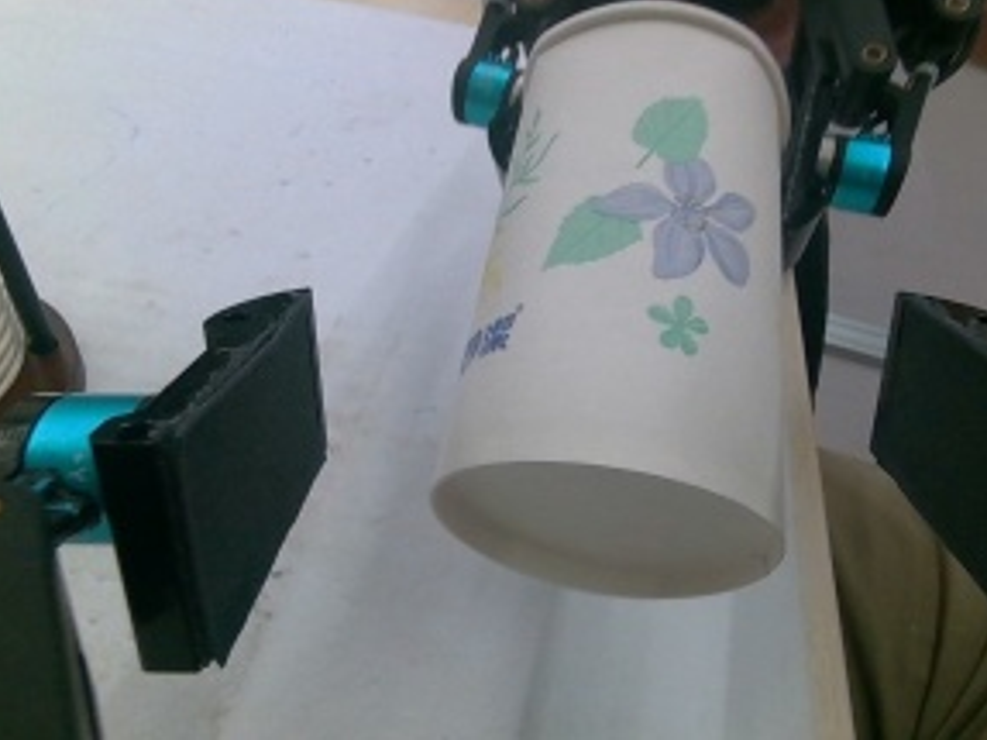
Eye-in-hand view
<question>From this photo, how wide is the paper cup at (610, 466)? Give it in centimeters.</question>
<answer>4.6 cm</answer>
